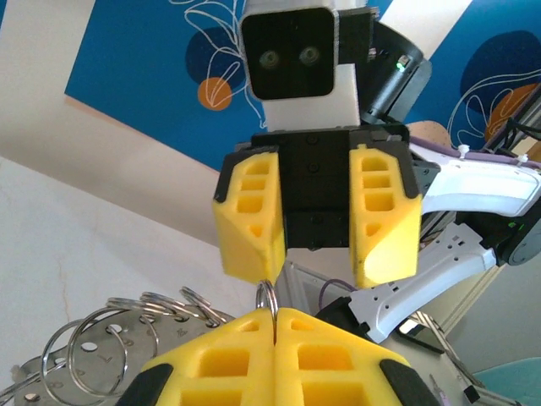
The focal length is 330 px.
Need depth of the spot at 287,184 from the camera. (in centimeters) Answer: About 18.2 centimeters
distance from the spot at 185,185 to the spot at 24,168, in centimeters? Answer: About 27.5 centimeters
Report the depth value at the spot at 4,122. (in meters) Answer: About 0.590 meters
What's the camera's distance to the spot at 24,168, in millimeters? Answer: About 558 millimeters
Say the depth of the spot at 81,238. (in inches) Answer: About 19.9 inches
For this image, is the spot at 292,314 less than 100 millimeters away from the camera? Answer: Yep
